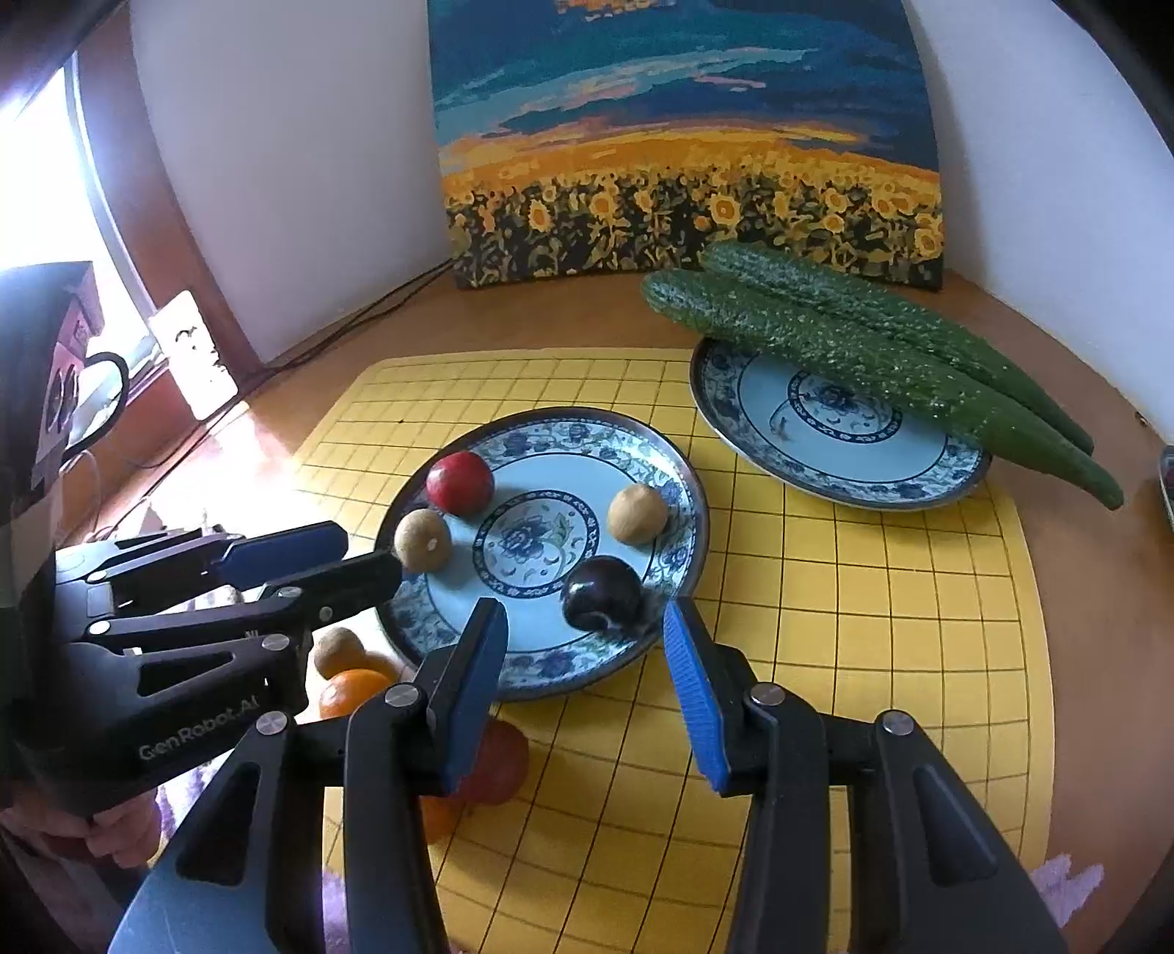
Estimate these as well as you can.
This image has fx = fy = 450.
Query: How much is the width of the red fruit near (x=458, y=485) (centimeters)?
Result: approx. 3.2 centimetres
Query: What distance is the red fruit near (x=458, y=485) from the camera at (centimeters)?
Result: approx. 19.2 centimetres
